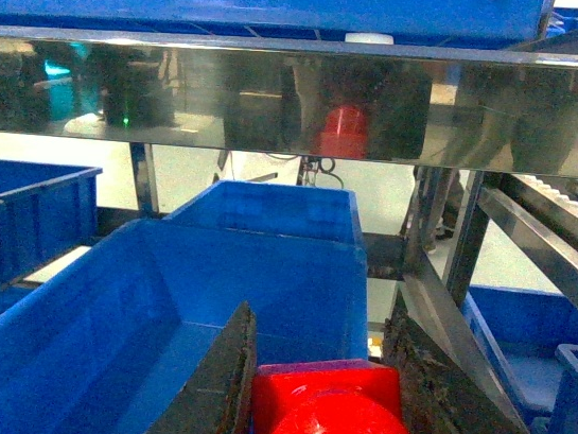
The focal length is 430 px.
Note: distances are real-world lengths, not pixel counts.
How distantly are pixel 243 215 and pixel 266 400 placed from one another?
3.085ft

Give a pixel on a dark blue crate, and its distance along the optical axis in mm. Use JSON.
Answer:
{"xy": [137, 318], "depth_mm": 614}

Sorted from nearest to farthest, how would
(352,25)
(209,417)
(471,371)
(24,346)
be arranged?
(209,417), (352,25), (24,346), (471,371)

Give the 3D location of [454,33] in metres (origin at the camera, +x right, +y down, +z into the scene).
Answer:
(0.074, -0.082, 0.191)

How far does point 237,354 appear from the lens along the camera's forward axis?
0.256 ft

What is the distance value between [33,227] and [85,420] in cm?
49.5

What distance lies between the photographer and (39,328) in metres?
0.41

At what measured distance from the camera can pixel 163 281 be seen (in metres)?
0.63

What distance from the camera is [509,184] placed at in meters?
0.83

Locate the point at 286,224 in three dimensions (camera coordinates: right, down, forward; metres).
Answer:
(-0.006, 0.018, 1.006)

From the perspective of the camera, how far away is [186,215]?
0.77 m

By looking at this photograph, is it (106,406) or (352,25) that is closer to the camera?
(352,25)

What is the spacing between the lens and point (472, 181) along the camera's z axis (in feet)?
2.87

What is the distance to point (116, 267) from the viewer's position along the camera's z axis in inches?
21.50

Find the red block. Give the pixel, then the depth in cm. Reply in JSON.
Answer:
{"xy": [328, 413], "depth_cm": 6.9}

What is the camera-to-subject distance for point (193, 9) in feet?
0.69

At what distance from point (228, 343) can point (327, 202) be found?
919mm

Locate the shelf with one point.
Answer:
[255,94]

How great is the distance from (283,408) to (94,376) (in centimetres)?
52.7

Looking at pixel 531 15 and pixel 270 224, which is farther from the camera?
pixel 270 224
